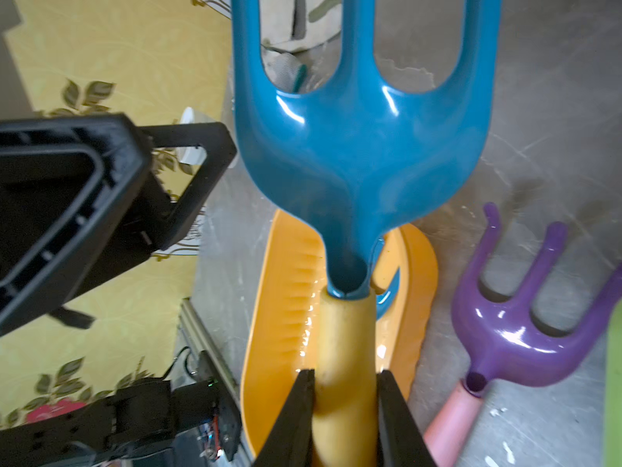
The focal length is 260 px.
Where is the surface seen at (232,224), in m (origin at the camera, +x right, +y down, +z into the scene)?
(-0.147, -0.016, 0.524)

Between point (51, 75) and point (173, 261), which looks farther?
point (173, 261)

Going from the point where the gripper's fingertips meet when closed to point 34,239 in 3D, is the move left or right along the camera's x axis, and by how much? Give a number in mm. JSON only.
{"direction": "left", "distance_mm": 110}

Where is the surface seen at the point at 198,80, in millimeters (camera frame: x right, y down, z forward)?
(-263, -340, 660)

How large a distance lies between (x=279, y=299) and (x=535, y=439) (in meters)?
0.226

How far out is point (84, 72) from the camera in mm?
554

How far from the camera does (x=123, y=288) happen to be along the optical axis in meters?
0.645

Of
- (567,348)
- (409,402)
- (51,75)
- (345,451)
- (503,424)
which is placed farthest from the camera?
(51,75)

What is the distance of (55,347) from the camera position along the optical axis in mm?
600

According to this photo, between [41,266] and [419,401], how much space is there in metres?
0.231

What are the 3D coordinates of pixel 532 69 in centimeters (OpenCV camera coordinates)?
(14.7, -10.1, 15.8)

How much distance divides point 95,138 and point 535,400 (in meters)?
0.242

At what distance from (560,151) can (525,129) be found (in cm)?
2.6

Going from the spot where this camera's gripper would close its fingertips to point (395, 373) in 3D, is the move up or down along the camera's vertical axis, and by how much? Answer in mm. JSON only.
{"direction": "down", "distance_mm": 33}

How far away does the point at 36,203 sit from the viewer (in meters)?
0.111

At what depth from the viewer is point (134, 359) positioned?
692mm

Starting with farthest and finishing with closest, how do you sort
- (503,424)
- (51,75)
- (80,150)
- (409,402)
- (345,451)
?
1. (51,75)
2. (409,402)
3. (503,424)
4. (80,150)
5. (345,451)

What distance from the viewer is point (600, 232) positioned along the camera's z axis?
0.126 metres

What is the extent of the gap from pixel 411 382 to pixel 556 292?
0.119 m

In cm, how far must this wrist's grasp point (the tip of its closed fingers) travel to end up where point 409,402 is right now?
15.0

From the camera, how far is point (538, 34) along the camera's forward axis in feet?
0.517

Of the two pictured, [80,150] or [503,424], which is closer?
[80,150]

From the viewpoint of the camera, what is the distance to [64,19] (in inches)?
20.66

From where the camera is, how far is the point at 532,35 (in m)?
0.160

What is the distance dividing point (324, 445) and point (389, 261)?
0.177 meters

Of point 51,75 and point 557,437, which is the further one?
point 51,75

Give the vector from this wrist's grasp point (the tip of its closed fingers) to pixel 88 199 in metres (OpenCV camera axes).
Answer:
(-0.086, -0.062, 0.004)
